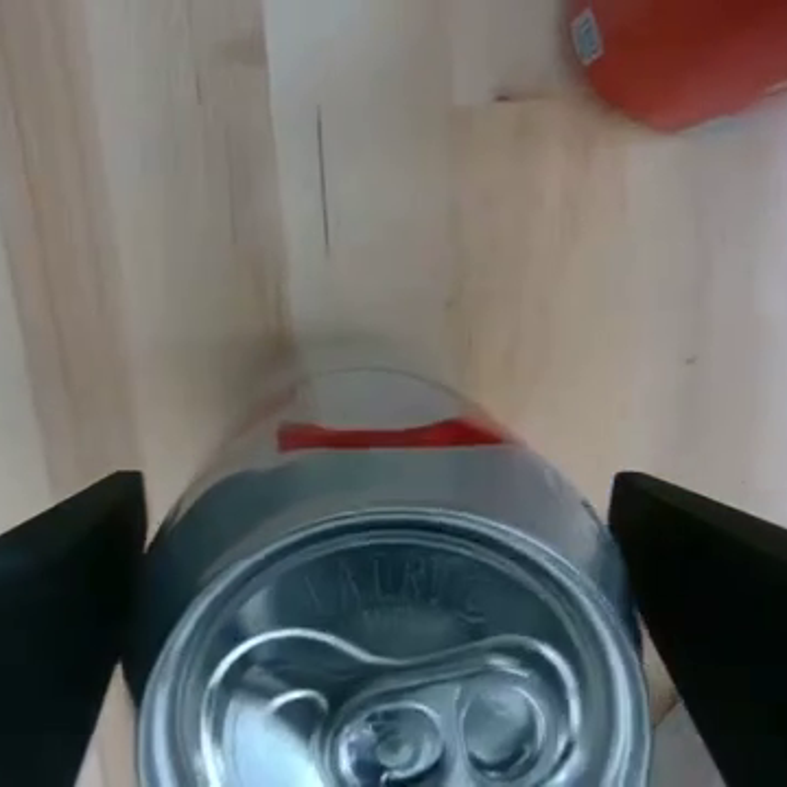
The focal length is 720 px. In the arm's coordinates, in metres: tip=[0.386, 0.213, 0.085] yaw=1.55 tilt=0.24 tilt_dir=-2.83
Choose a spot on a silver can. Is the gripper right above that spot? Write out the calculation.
Silver can: at (390, 643)
Spot straight below the gripper: (401, 509)
Error right in the image ≈ -0.002 m
Error up in the image ≈ -0.003 m
Image right, in the arm's axes = (cos(yaw), sin(yaw)) = (cos(1.55), sin(1.55)) = (0.021, 1.000)
Image up, in the arm's axes = (-sin(yaw), cos(yaw)) = (-1.000, 0.021)
Move = error right · image right + error up · image up = -0.002 · (0.021, 1.000) + (-0.003) · (-1.000, 0.021) = (0.003, -0.002) m
Target = tip + move = (0.386, 0.213) + (0.003, -0.002) = (0.389, 0.211) m
Length of the move = √(0.003² + (-0.002)²) = 0.004 m
Lined up (within 0.02 m)? 0.004 < 0.02, so yes
